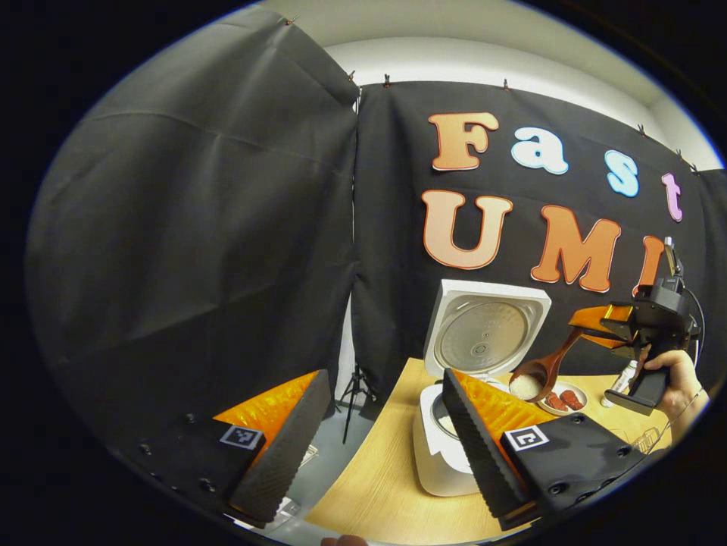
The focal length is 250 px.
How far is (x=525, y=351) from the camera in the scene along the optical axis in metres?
0.419

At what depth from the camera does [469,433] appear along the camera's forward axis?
0.081m

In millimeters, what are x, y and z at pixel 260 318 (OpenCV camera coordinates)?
(-265, 128, 568)

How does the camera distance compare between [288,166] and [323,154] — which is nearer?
[288,166]

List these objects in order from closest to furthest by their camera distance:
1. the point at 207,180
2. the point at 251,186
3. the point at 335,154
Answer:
the point at 207,180 → the point at 251,186 → the point at 335,154

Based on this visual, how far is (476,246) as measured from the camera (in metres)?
0.811

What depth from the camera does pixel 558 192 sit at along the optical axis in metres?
0.629

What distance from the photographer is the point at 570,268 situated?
645 mm

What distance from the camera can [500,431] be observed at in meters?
0.067

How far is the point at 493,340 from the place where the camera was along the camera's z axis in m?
0.428

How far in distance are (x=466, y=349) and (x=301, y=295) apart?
51.3 centimetres

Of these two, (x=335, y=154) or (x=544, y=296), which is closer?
(x=544, y=296)

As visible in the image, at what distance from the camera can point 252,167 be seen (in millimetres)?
465

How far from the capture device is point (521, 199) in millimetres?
701

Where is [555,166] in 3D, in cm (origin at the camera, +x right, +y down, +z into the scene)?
(71.2, -46.6, 61.4)

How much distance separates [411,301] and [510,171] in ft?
2.348

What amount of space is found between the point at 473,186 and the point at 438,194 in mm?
143

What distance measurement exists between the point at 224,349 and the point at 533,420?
22.01 inches

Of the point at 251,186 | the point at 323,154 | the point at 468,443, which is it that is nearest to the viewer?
the point at 468,443

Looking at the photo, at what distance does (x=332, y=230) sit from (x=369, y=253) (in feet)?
0.689

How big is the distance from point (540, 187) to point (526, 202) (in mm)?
94

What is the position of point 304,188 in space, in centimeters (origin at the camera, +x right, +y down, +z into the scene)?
(-17.7, -28.1, 66.1)
